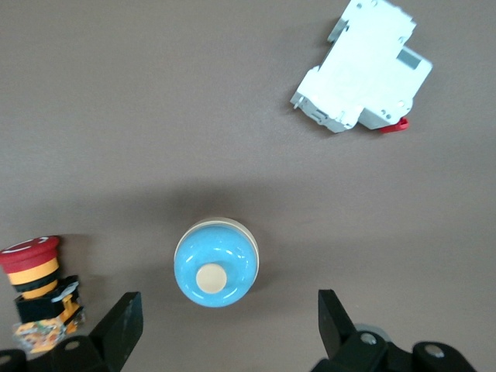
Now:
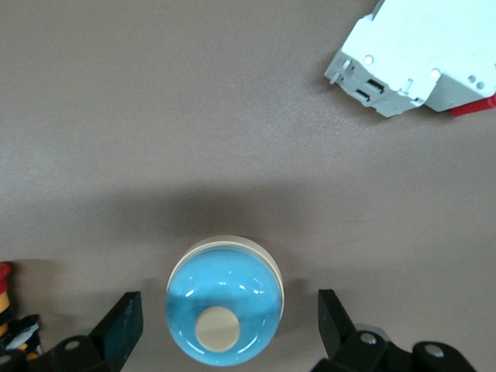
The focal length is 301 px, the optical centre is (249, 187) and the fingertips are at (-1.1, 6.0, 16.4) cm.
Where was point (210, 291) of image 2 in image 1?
[207, 254]
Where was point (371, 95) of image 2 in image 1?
[321, 118]
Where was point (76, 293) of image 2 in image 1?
[106, 259]
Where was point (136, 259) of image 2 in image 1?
[151, 234]
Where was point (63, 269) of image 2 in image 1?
[96, 241]
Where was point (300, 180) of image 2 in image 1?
[272, 177]
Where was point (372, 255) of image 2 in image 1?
[324, 232]
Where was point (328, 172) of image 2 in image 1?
[293, 172]
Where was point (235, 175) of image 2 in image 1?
[225, 173]
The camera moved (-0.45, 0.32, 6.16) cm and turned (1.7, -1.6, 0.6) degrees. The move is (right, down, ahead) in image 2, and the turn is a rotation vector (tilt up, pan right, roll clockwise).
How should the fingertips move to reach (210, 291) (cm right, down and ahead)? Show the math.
Match in image 1: (207, 254)
Lens distortion: small
Corrected for the turn = (207, 254) rotated by (-1.7, 1.6, -0.6) degrees = (216, 264)
Disparity in y = 264 - 291 = -27 px
Pixels from centre = 264 - 187 = 77 px
Depth = (focal length × move down - pixels from centre × move ahead) / disparity = (301 × 0.32 - 77 × 6.16) / (-27) = (96.32 - 474.32) / (-27) = -378 / (-27) = 14.0 cm
Right of the camera = (x - centre x) × depth / focal length = (210 - 249) × 14.0 / 301 = -1.8 cm
Down from the camera = (y - centre y) × depth / focal length = (291 - 187) × 14.0 / 301 = 4.8 cm
Offset = (right, down, depth) - fingertips = (-1.8, 4.8, 14.0) - (-1.1, 6.0, 16.4) = (-0.7, -1.2, -2.4) cm
Would closing now pinch that exact spot? maybe
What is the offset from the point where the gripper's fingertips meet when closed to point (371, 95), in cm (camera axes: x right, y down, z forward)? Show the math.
Match in image 1: (321, 118)
Lens distortion: small
Corrected for the turn = (321, 118) rotated by (-1.7, 1.6, -0.6) degrees = (329, 126)
Disparity in x = 329 - 371 = -42 px
Pixels from centre = 329 - 249 = 80 px
Depth = (focal length × move right - pixels from centre × move ahead) / disparity = (301 × (-0.45) - 80 × 6.16) / (-42) = (-135.45 - 492.8) / (-42) = -628.25 / (-42) = 15.0 cm
Right of the camera = (x - centre x) × depth / focal length = (371 - 249) × 15.0 / 301 = 6.1 cm
Down from the camera = (y - centre y) × depth / focal length = (95 - 187) × 15.0 / 301 = -4.6 cm
Offset = (right, down, depth) - fingertips = (6.1, -4.6, 15.0) - (-1.1, 6.0, 16.4) = (7.2, -10.6, -1.4) cm
Would closing now pinch that exact spot? no
